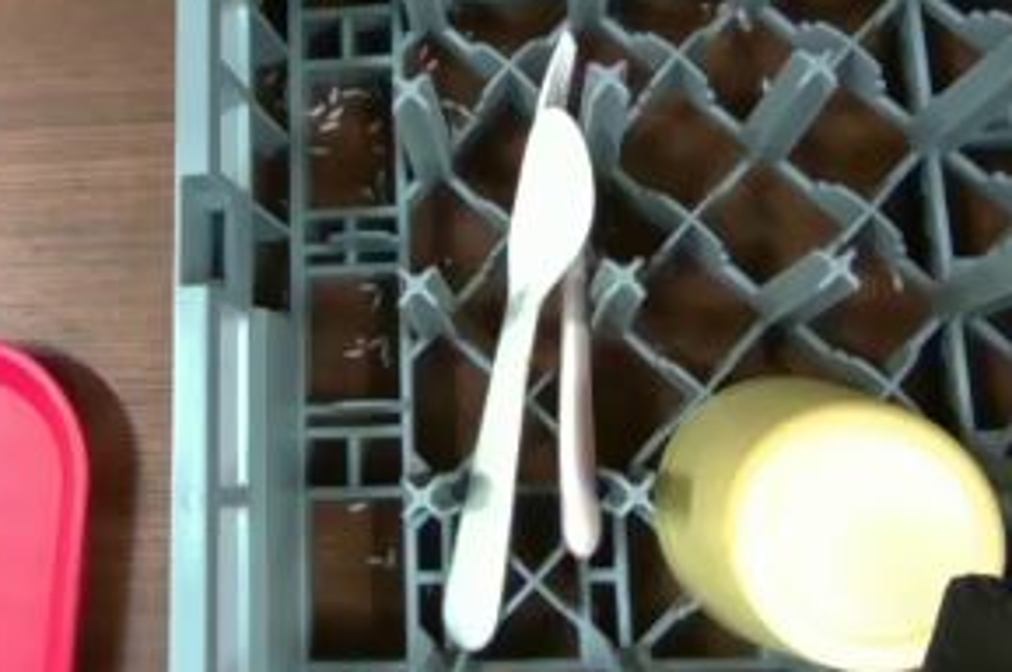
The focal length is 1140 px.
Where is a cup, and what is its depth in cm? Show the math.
Pixel: (824, 495)
Edge pixels: (787, 648), (870, 399)
Size in pixels = √((870 − 787)² + (648 − 399)²) = 262 px
Real size ≈ 5.6 cm
Distance = focal length × real size / size in pixels = 1140 × 5.6 / 262 = 24.4 cm
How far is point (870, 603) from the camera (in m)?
0.237
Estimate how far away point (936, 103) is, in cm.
34.3
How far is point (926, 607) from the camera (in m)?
0.235
